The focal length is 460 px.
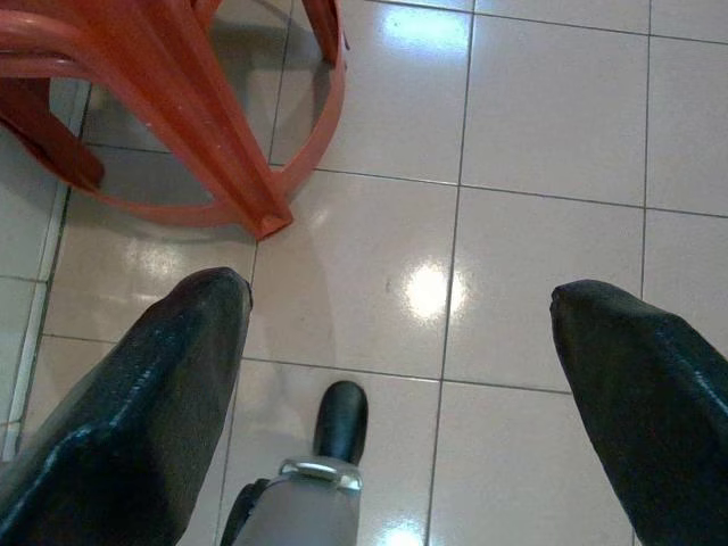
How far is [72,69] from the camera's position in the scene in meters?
0.308

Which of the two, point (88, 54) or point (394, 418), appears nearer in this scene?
point (88, 54)

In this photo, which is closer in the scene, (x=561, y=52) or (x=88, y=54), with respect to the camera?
(x=88, y=54)

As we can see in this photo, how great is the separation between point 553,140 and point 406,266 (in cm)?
29.6

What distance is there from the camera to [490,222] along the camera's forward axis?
68.0cm

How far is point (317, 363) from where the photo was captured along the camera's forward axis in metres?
0.650

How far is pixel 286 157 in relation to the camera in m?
0.670

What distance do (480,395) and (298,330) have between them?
272 millimetres

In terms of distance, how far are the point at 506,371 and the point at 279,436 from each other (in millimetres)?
333

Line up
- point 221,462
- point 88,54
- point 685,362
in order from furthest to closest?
point 221,462
point 88,54
point 685,362

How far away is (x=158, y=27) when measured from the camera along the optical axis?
301 millimetres

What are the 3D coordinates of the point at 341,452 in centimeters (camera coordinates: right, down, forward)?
(-2.9, 24.0, 59.5)

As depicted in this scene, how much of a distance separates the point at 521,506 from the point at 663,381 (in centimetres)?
67.0

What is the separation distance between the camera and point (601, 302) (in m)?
0.084

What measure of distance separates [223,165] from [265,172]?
0.077 m

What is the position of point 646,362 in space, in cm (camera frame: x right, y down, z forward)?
(4.2, 1.4, 6.9)

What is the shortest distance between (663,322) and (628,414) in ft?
0.052

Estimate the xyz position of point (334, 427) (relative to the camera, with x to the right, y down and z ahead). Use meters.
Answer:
(-0.038, 0.212, 0.607)

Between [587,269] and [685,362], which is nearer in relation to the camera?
[685,362]

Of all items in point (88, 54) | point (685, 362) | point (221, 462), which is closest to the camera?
point (685, 362)

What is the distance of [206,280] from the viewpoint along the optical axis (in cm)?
8.7

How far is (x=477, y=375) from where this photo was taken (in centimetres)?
65.3

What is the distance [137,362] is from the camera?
0.063 meters
